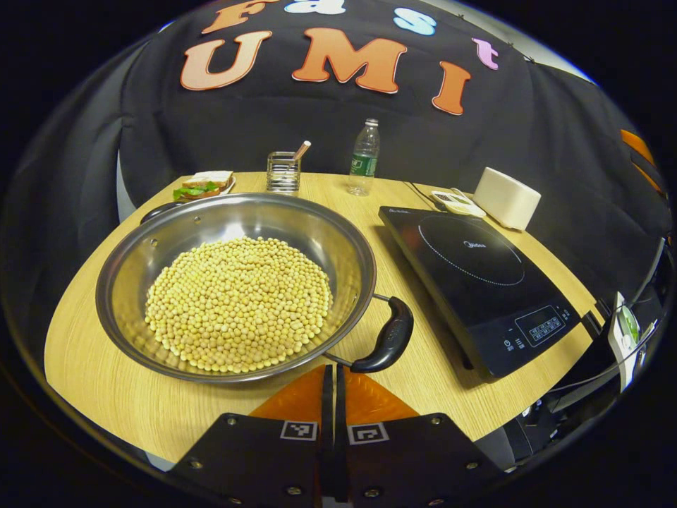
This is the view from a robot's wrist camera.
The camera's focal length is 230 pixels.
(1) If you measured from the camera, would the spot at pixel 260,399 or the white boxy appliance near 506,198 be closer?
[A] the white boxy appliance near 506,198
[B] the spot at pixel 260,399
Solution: [B] the spot at pixel 260,399
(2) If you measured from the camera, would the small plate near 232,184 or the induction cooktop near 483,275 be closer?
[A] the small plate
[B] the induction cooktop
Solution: [B] the induction cooktop
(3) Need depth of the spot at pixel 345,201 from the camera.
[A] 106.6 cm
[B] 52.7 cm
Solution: [B] 52.7 cm
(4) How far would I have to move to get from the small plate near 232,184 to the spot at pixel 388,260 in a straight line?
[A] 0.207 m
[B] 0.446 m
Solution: [B] 0.446 m
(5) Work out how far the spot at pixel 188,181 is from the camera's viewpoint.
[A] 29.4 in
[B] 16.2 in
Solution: [B] 16.2 in
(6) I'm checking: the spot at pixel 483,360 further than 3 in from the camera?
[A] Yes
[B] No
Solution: [A] Yes
